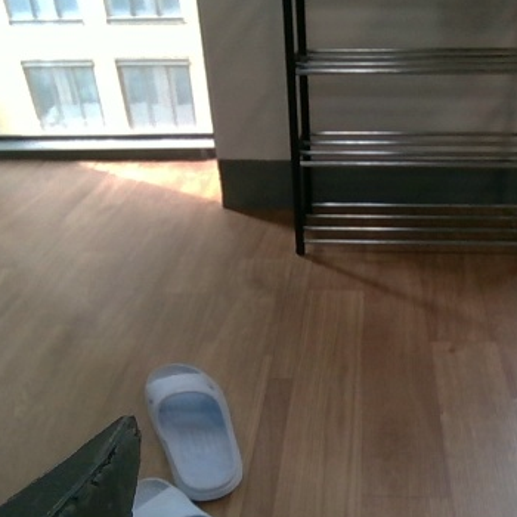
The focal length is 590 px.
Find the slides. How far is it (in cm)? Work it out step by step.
Pixel: (197, 433)
Edges: (161, 442), (231, 419)
Size in pixels = sqrt((231 - 161)^2 + (442 - 419)^2) = 74 px
True size: about 9.3 cm
Distance from the camera = focal length * true size / size in pixels = 590 * 9.3 / 74 = 74.1 cm
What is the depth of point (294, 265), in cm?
115.2
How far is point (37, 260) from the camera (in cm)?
119.0
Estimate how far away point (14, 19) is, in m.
1.612
